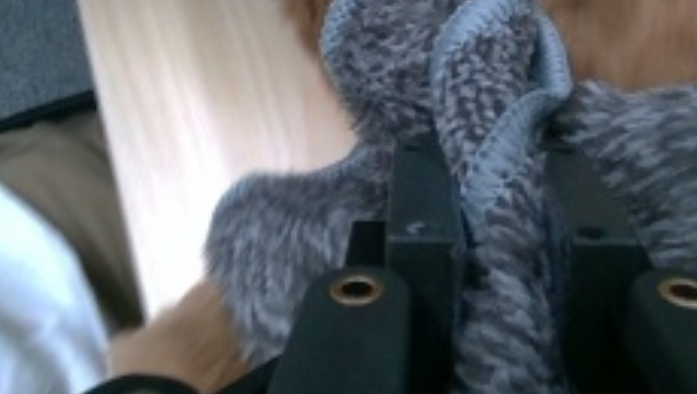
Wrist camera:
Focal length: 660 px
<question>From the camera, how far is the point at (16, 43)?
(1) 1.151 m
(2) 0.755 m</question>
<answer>1</answer>
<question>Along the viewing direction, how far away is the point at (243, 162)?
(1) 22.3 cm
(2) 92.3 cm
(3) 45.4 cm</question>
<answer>1</answer>
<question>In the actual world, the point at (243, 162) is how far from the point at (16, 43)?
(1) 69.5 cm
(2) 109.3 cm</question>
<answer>2</answer>
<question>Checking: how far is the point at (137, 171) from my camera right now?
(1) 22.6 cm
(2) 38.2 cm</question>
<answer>1</answer>
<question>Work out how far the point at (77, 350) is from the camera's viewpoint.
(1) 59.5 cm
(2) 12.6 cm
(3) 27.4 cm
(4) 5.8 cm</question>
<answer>3</answer>
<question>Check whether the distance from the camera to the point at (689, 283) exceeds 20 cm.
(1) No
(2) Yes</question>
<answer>1</answer>
